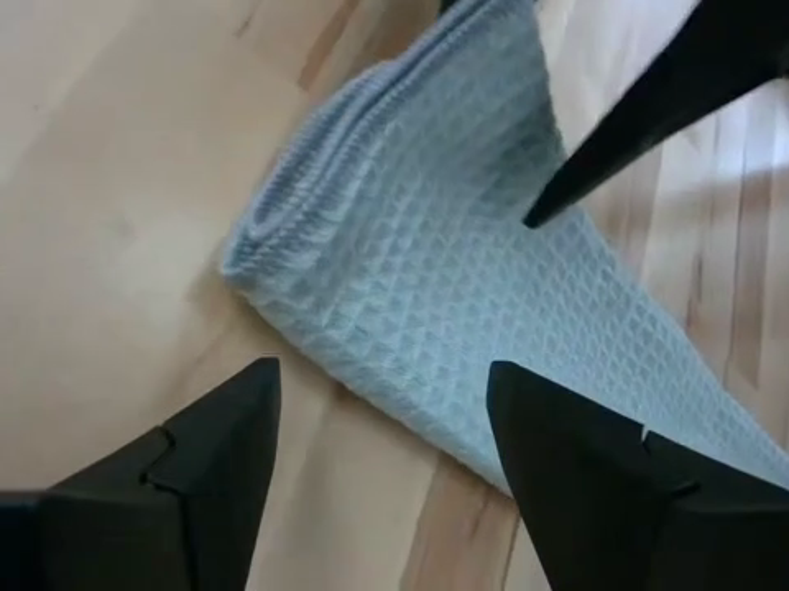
How far does the TCP still need to travel forward to reach the level of the cloth at pixel <385, 260>?
=> 0.043 m
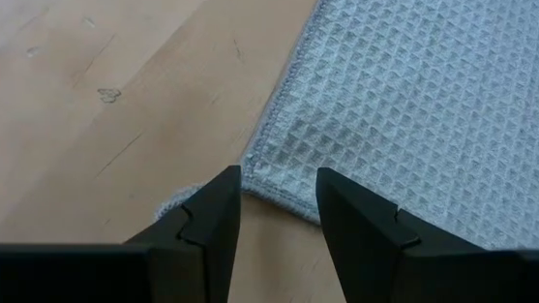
How far does the TCP still need to travel forward to reach the level of the cloth at pixel <415, 104>?
=> 0.055 m
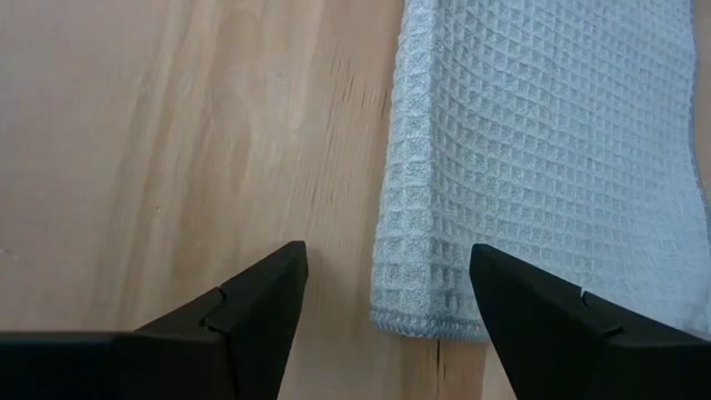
How far does the TCP still need to travel forward to reach the level of the cloth at pixel <549, 200>?
=> 0.033 m
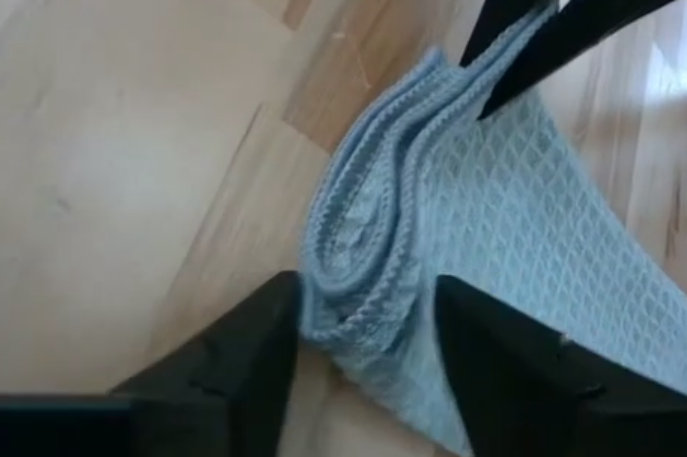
How far does the TCP still need to travel forward to reach the level of the cloth at pixel <460, 197>?
=> 0.028 m
